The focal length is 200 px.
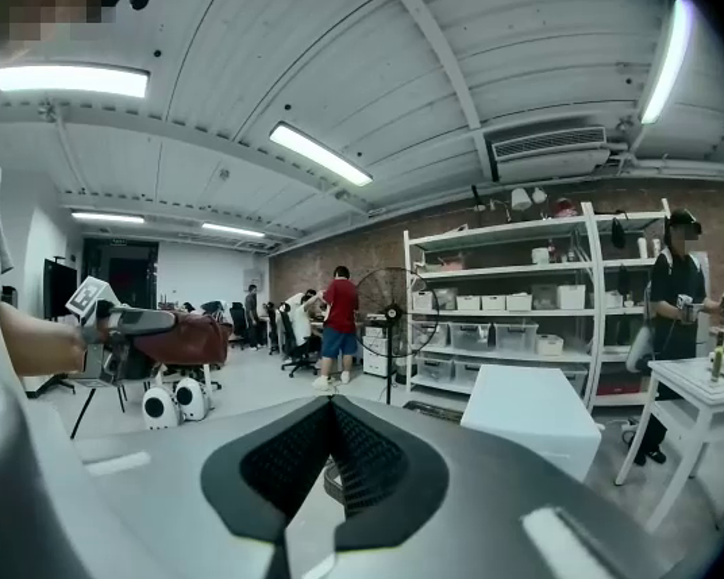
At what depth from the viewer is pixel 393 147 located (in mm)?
2118

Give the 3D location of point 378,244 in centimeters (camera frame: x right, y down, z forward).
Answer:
(29.6, -76.7, 349.8)

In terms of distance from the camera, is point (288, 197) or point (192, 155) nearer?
point (192, 155)

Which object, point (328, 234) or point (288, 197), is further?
point (328, 234)

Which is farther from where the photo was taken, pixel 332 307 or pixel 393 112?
pixel 332 307

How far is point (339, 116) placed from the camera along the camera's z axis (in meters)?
1.608

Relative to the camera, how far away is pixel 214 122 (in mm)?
1318

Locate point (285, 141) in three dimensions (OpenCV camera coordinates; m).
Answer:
(-0.599, -1.247, 1.415)

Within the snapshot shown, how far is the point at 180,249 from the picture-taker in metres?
3.792

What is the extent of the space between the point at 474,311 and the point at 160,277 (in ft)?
19.770

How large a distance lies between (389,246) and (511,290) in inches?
74.83

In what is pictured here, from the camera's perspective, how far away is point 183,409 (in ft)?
4.212

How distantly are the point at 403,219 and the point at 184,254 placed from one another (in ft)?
16.415

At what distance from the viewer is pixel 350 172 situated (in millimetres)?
1972

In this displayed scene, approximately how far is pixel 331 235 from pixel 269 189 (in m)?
1.618

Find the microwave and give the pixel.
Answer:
(532,420)

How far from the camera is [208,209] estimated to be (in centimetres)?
299.0

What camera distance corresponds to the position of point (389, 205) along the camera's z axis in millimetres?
3281
